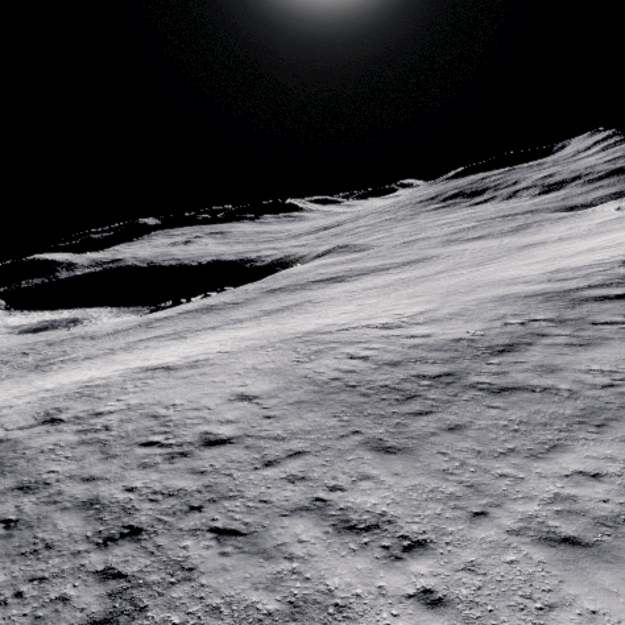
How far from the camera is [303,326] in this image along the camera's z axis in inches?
1059

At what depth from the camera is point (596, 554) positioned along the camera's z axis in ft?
20.5

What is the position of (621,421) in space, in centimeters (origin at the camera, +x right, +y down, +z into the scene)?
(686, 248, 956)

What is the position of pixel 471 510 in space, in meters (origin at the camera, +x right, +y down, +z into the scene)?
(2.91, 3.68, 7.62)

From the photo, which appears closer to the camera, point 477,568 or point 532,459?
point 477,568

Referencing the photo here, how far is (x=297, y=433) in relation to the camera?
1153 cm

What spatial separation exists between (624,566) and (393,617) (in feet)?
11.1

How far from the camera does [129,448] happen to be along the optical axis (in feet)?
40.0

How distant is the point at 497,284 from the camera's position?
25.5 m

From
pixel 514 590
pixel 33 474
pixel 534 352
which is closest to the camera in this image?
pixel 514 590

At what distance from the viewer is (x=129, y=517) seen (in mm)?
8954

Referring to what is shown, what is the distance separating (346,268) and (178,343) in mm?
36413

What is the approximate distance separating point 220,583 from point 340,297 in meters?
35.5

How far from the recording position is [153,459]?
1136cm

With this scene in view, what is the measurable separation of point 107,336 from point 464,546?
167 ft

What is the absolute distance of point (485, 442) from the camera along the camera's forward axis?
9.64 meters

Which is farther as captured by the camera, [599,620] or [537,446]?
[537,446]

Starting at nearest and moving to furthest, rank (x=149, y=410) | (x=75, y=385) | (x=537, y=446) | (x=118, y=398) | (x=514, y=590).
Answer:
(x=514, y=590)
(x=537, y=446)
(x=149, y=410)
(x=118, y=398)
(x=75, y=385)

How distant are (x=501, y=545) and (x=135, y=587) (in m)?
6.36

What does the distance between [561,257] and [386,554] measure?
2844 centimetres

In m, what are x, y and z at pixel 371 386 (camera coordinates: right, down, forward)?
(1.89, 2.50, 13.72)

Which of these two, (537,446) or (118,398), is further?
(118,398)

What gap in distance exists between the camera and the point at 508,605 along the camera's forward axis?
5667mm
